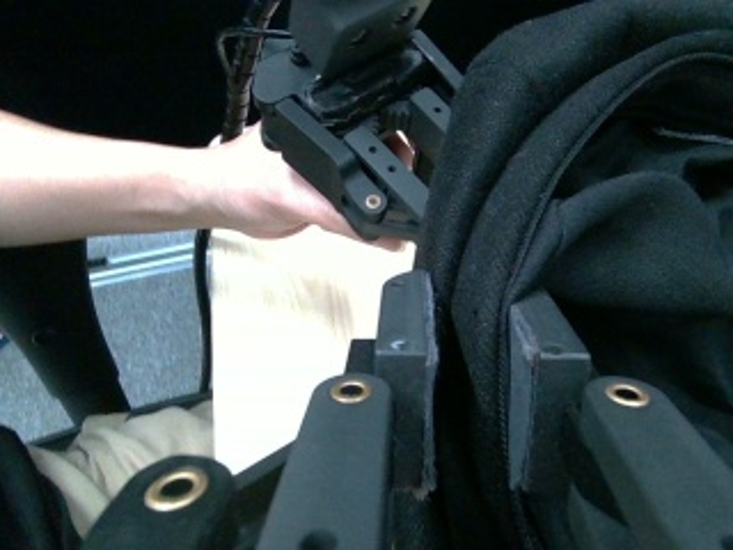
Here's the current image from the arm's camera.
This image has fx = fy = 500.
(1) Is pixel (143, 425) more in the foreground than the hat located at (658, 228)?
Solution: no
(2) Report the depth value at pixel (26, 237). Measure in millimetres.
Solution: 323 mm
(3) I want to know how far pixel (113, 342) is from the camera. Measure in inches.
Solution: 49.8 in
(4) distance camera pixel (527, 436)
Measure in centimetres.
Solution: 6.9 cm
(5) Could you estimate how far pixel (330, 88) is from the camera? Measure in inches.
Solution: 7.6 in
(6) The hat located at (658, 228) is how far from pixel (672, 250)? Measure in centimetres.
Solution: 0.5 cm
